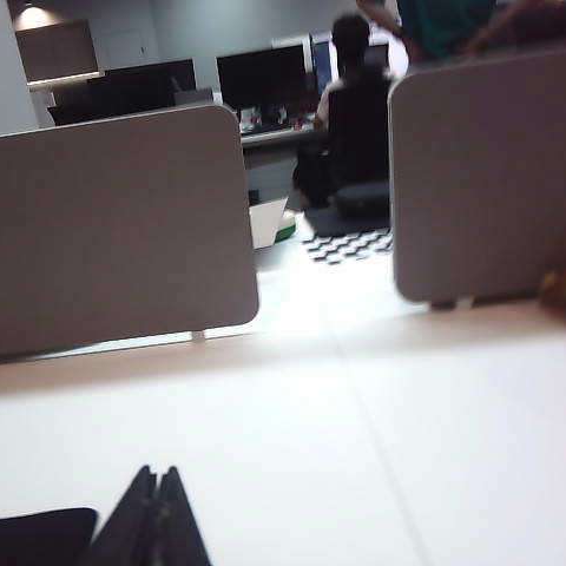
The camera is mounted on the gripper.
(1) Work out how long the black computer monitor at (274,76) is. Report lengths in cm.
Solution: 57.4
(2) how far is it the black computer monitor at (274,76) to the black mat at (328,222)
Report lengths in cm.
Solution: 261.3
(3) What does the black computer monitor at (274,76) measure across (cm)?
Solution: 34.3
